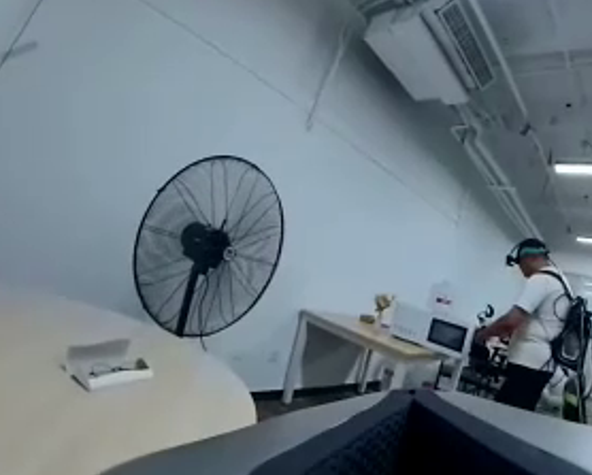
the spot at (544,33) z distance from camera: 1.9 m
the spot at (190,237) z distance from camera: 1.4 m
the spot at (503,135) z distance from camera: 3.7 m
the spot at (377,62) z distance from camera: 2.6 m
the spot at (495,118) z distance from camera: 3.1 m
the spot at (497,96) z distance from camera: 3.1 m
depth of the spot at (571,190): 4.4 m
